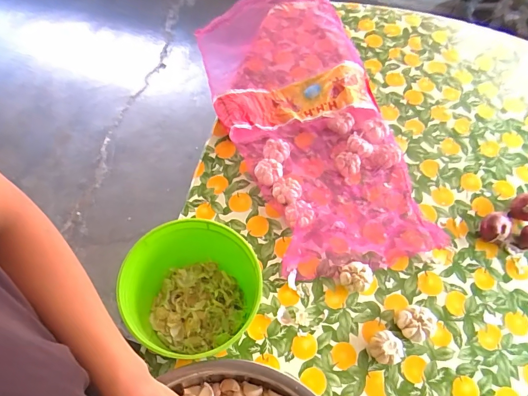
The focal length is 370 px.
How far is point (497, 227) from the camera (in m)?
0.731
